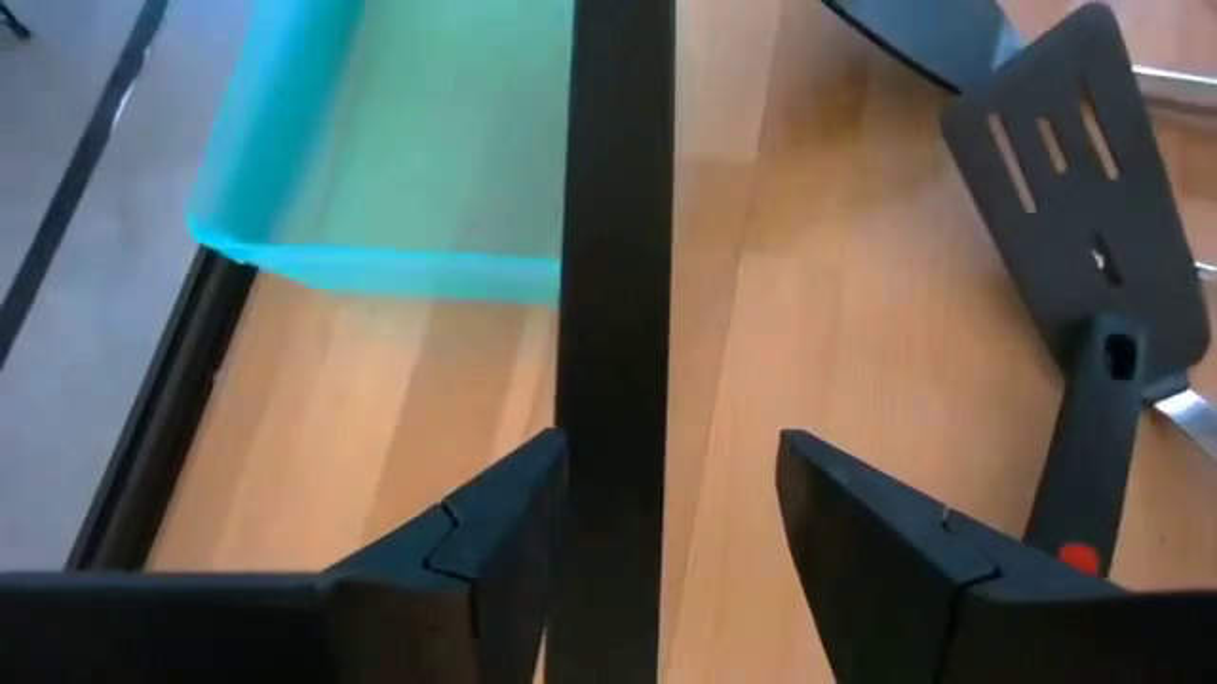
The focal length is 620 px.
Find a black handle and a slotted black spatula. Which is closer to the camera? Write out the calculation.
Black handle: pixel (1079, 494), depth ≈ 21.2 cm
Slotted black spatula: pixel (1046, 130), depth ≈ 25.0 cm
Compare the depths: 21.2 < 25.0
Answer: black handle
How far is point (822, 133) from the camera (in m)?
0.301
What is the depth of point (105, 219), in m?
1.443
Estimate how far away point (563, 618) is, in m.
0.116
